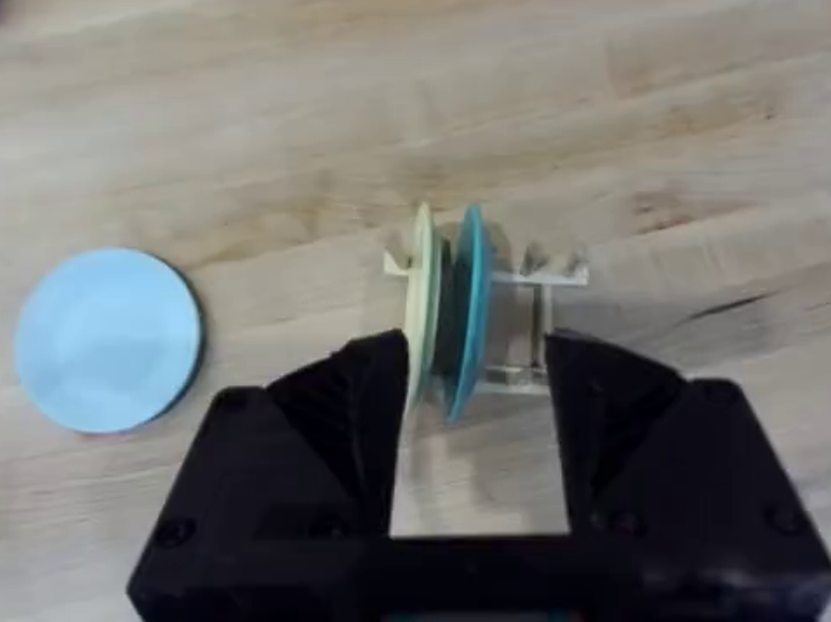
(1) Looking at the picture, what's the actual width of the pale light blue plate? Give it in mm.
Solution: 121
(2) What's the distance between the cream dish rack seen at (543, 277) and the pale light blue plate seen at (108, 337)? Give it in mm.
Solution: 275
